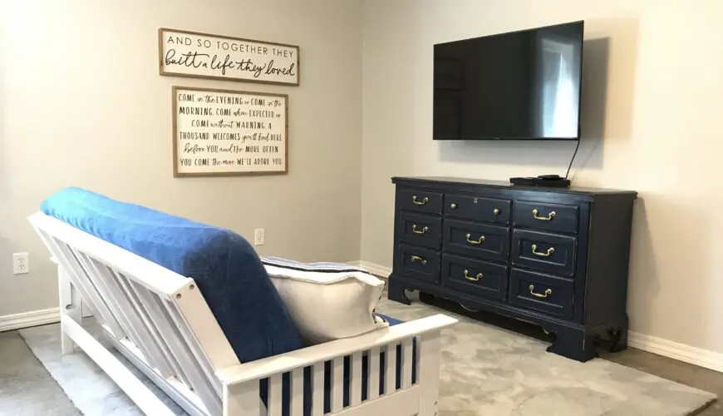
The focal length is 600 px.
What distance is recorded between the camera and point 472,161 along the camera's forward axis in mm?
4082

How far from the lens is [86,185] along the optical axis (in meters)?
3.62

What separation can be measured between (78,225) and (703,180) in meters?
2.79

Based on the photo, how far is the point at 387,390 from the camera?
179cm

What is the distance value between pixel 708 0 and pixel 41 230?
10.5ft

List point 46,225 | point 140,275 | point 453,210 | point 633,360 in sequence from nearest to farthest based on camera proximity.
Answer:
1. point 140,275
2. point 46,225
3. point 633,360
4. point 453,210

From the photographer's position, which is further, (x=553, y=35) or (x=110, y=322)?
(x=553, y=35)

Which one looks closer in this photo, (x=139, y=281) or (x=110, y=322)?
(x=139, y=281)

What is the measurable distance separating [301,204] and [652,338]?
2.56 metres

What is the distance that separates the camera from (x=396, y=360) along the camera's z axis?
71.9 inches

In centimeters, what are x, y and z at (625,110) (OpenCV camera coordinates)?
(141, -52, 321)

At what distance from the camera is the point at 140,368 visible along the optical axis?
2.60 meters

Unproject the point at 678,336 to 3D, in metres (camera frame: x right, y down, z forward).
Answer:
(1.62, 0.66, 3.07)

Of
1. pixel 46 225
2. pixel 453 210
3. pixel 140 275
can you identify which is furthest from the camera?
pixel 453 210

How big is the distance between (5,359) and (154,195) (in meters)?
1.33

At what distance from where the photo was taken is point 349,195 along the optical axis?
4910 millimetres

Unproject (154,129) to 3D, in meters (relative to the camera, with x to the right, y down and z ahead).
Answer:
(-1.33, -0.51, 3.87)

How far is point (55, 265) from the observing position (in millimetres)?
3562

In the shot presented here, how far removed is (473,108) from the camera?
3.81m

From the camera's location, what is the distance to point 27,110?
340cm

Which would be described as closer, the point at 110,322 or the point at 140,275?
the point at 140,275

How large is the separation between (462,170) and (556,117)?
36.8 inches

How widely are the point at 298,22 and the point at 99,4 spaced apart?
142 centimetres
